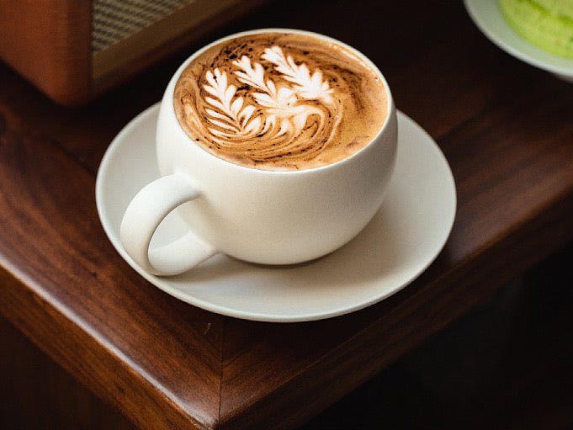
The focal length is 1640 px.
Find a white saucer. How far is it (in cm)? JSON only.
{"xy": [310, 280], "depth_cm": 70.9}
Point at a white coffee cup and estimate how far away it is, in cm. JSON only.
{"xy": [254, 198], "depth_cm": 67.0}
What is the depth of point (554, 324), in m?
1.052
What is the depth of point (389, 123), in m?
0.694
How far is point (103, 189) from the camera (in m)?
0.729
